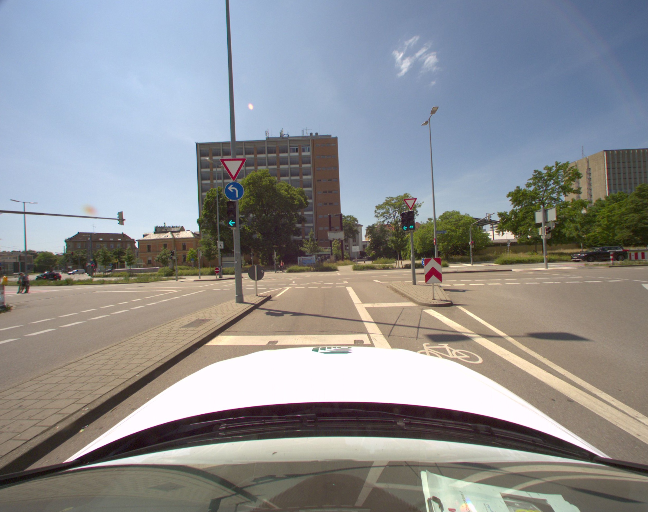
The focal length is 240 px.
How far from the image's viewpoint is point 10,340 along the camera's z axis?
17.0 ft

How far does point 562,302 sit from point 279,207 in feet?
142

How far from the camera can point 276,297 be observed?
9058 millimetres

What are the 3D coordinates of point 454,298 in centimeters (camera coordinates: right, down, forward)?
(409, 142, 787)

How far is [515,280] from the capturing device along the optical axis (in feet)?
36.6

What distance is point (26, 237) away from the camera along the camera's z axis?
119 ft

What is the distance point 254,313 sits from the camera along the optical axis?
260 inches

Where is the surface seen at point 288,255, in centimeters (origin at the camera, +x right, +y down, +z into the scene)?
(-892, 12, 5365)

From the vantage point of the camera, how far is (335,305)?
7362mm

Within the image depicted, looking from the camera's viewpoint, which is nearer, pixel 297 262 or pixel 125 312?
pixel 125 312

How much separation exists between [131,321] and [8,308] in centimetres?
940

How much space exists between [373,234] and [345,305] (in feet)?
210

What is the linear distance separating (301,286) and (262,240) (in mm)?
34662

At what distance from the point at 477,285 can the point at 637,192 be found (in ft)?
181

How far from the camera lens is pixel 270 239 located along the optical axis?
4654 cm

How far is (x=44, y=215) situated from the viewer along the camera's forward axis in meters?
16.1

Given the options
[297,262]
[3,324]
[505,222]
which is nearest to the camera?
[3,324]

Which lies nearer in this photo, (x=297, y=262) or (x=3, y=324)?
(x=3, y=324)

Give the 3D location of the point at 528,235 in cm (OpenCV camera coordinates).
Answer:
(3194, -294, 3880)

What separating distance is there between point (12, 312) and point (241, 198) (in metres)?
10.6

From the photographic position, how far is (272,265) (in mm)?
50793

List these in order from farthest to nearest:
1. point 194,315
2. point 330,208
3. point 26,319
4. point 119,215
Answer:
point 330,208, point 119,215, point 26,319, point 194,315

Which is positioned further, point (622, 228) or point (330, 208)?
point (330, 208)
